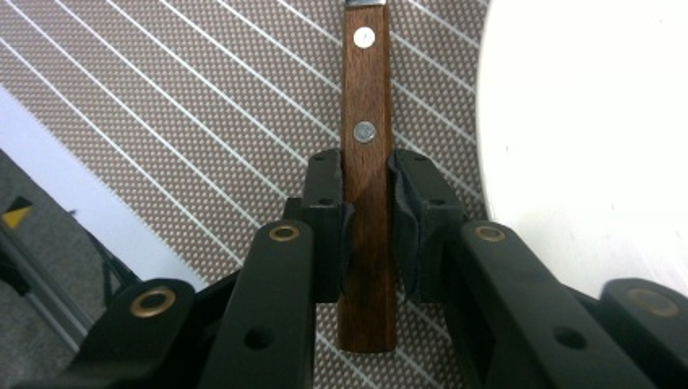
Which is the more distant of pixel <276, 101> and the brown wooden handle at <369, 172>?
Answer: pixel <276, 101>
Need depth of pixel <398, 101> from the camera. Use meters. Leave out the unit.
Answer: 0.122
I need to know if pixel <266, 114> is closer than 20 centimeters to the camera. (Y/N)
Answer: Y.
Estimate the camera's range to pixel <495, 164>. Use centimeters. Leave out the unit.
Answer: 10.5
